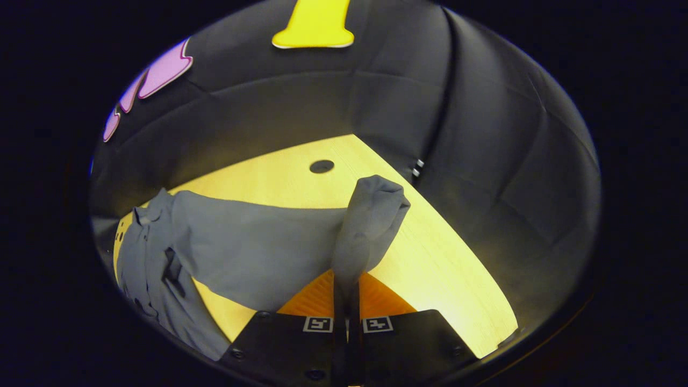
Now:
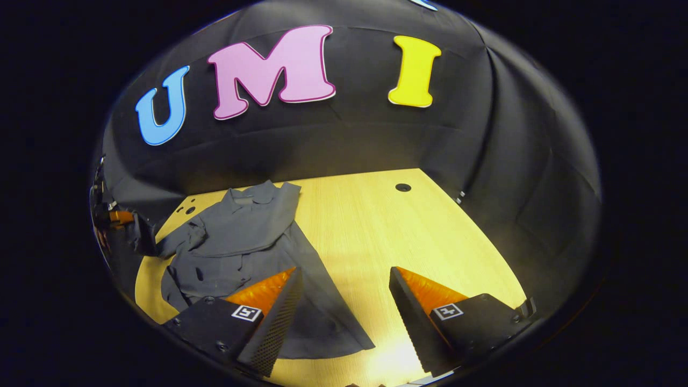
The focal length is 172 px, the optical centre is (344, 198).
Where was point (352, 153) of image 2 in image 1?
[240, 130]
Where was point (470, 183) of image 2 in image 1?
[430, 147]
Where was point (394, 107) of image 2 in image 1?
[287, 54]
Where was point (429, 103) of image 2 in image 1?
[349, 41]
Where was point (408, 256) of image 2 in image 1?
hidden
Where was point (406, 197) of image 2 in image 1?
[322, 181]
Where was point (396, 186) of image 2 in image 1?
[312, 165]
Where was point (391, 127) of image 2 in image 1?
[287, 81]
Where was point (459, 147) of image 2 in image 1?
[409, 99]
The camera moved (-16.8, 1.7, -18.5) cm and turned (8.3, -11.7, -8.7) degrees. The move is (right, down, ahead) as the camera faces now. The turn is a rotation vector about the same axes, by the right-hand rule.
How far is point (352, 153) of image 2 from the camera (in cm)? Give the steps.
Same point in image 1: (240, 130)
Lens distortion: too large to triangulate
Depth ≈ 56.2 cm
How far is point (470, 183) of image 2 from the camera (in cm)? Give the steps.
Same point in image 1: (430, 147)
Lens distortion: too large to triangulate
Depth ≈ 63.2 cm
